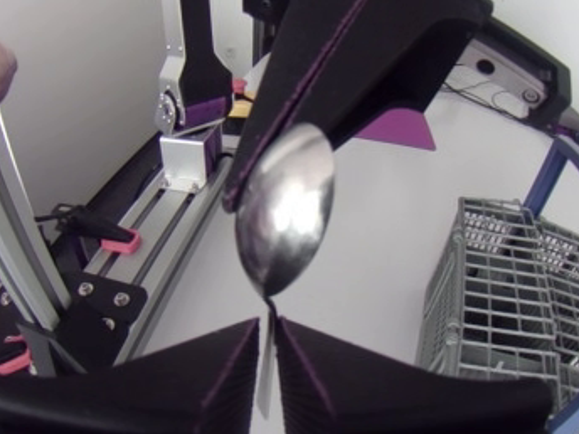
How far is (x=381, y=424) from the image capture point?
0.129 feet

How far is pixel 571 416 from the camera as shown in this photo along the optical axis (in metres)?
0.135

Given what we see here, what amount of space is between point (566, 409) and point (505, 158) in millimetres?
639

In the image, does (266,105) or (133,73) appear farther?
(133,73)

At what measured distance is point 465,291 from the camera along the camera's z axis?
0.242 m

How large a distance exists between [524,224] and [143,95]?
1.956 metres

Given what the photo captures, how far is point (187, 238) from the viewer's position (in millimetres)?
398

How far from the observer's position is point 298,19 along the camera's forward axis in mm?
89

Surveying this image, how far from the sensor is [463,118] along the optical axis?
0.808 m

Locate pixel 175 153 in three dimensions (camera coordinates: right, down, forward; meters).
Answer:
(-0.135, -0.076, 0.441)

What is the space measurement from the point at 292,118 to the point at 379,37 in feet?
0.104

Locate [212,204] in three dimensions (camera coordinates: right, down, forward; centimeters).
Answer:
(-9.4, -1.6, 46.7)

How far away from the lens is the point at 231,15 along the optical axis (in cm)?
242.4

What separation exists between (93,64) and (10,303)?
4.938ft

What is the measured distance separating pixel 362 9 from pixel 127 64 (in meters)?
1.894

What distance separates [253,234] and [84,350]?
22.6cm

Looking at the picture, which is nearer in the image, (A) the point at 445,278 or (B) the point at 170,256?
(A) the point at 445,278

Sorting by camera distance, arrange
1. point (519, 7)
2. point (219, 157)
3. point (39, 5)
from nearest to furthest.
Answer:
point (219, 157), point (39, 5), point (519, 7)

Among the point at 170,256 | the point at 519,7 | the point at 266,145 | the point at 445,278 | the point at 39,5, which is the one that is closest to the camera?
the point at 266,145

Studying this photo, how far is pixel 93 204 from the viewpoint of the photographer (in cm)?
161.9

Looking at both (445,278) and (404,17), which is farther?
(445,278)

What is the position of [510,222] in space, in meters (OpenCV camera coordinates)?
(0.198, 0.004, 0.302)

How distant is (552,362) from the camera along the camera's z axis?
18.9cm
